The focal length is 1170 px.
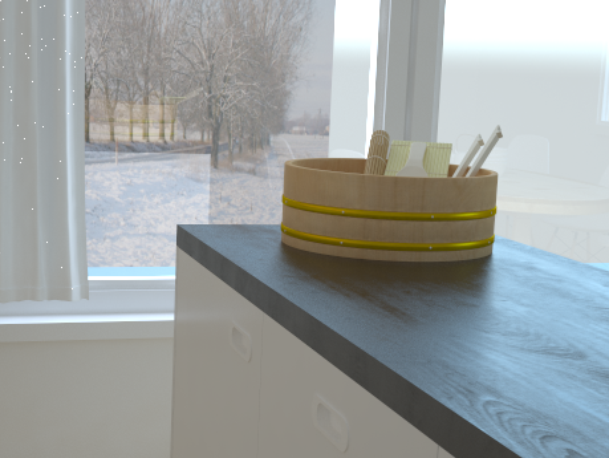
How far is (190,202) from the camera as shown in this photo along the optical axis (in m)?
3.37

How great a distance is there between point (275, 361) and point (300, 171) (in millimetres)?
464

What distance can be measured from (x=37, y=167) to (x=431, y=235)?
1.44 m

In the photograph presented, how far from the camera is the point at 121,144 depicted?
3.29 m

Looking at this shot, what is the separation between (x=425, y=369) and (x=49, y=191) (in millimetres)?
2043

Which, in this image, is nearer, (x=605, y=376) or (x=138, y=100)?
(x=605, y=376)

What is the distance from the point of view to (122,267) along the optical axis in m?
3.34

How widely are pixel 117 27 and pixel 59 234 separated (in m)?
0.60

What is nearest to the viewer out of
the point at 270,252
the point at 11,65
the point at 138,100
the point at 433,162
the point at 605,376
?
the point at 605,376

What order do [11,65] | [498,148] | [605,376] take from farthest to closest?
[498,148], [11,65], [605,376]

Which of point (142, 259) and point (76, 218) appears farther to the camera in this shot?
point (142, 259)

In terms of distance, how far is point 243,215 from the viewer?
11.2ft

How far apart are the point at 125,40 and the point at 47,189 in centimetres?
48

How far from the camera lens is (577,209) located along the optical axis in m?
3.77

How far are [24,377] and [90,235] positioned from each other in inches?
17.0

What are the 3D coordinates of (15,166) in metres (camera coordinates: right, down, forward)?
(-0.74, -0.16, 3.02)

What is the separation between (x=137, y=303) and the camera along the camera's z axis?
3.33m

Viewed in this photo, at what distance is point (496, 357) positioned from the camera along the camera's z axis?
1.28 metres

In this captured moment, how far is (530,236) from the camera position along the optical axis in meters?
3.73

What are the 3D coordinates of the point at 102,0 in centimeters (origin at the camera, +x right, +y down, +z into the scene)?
(-55, -62, 322)

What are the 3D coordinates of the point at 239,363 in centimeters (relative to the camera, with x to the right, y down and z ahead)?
(-10, 20, 178)

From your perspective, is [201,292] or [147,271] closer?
[201,292]

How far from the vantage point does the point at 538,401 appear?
1.11 m
